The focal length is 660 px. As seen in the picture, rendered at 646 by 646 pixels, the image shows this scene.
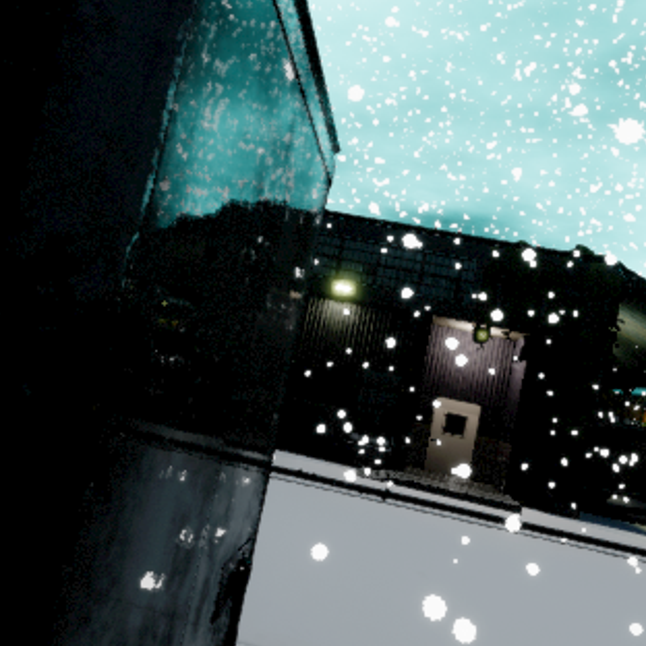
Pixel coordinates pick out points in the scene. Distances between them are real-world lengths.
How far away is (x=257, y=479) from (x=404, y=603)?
6638 millimetres

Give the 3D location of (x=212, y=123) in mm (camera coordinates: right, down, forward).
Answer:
(-293, -524, 1690)

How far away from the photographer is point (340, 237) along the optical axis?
72.0ft

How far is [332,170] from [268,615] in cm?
560

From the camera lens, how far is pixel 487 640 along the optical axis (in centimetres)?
840

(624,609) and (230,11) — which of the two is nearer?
(230,11)

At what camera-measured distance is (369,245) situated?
21860mm

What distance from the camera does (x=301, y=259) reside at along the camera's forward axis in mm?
3354

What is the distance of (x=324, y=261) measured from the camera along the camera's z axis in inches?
862

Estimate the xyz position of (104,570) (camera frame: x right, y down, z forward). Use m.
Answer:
(-0.52, 0.58, 1.57)

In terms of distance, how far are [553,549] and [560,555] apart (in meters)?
0.64

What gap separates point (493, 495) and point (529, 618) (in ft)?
33.2

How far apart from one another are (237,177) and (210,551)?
148 cm

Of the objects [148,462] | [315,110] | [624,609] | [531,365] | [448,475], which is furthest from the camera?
[448,475]

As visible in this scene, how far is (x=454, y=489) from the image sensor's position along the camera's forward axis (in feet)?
62.6

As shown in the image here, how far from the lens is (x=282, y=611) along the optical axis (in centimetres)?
771

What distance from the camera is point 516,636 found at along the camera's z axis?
884cm

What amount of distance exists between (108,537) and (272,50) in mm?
1532

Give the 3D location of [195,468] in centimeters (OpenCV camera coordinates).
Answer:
(-43, 47, 217)

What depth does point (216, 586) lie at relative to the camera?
2850 millimetres

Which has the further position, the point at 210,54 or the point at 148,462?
the point at 148,462

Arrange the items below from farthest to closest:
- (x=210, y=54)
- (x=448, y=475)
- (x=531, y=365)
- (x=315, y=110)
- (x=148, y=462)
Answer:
(x=448, y=475) > (x=531, y=365) > (x=315, y=110) > (x=148, y=462) > (x=210, y=54)

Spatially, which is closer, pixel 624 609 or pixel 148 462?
pixel 148 462
